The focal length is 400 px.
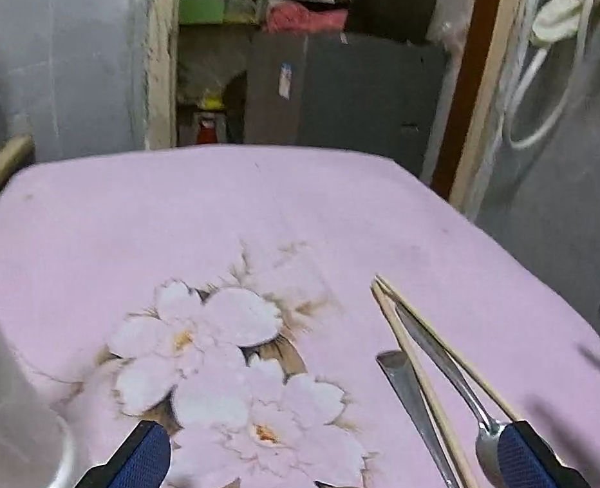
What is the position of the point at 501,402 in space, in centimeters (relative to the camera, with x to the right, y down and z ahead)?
(11.0, 8.3, 18.2)

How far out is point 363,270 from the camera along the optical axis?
0.278 meters

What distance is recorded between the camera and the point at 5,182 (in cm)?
44.3

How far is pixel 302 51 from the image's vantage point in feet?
3.255

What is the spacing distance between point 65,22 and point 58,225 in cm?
42.8

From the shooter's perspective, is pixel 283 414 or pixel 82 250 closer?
pixel 283 414

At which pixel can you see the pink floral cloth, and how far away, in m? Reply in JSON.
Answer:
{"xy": [264, 239], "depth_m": 0.297}

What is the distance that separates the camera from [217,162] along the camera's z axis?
409mm

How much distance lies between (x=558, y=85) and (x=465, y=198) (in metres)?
0.387

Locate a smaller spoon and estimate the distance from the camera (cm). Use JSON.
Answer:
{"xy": [447, 368], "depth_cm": 20.3}

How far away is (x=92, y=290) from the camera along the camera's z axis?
23.3cm

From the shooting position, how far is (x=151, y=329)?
0.688 feet

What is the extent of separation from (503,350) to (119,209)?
317 mm

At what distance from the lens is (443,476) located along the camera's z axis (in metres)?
0.148

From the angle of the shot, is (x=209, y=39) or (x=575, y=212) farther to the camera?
(x=209, y=39)

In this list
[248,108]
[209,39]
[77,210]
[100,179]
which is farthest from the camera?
[209,39]

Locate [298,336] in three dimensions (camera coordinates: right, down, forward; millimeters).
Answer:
(-1, 52, 220)

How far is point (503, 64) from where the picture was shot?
75.5 cm

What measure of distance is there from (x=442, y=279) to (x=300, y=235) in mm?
113
